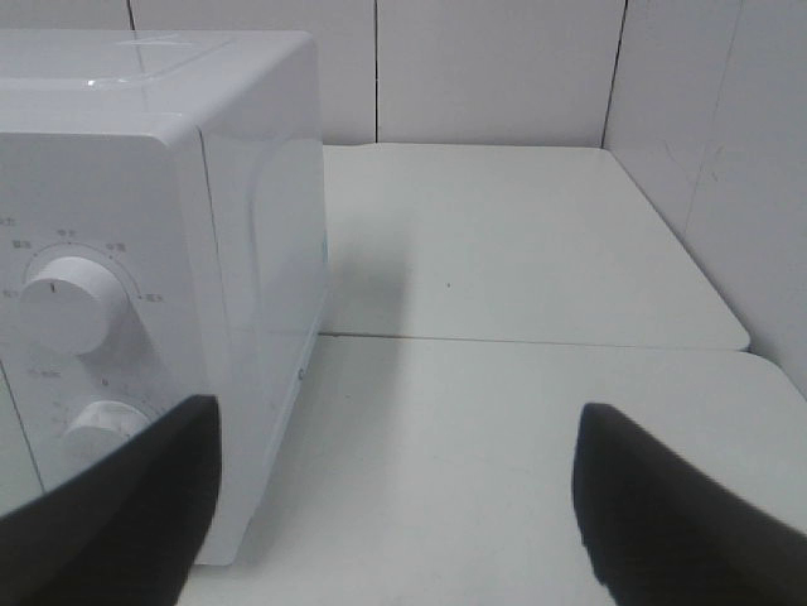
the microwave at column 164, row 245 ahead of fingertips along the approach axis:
5.6 in
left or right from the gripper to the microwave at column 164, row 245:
left
